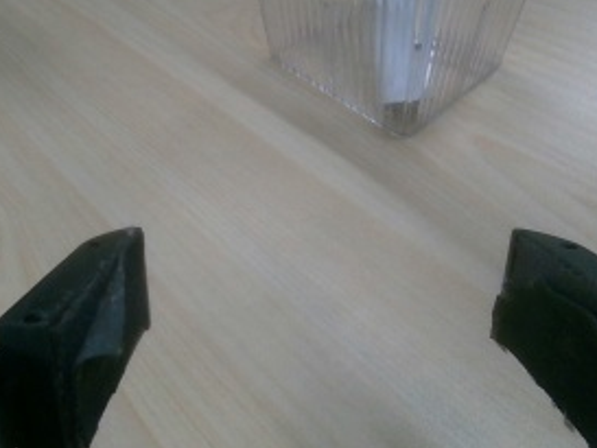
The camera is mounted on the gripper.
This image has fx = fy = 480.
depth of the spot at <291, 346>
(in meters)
0.171 meters
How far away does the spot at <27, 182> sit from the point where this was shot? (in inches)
8.9 inches
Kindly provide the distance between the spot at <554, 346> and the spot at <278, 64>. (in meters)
0.213 meters
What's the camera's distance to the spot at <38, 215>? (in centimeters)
21.4 centimeters
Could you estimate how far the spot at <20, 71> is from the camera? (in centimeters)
27.6 centimeters
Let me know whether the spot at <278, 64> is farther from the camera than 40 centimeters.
no
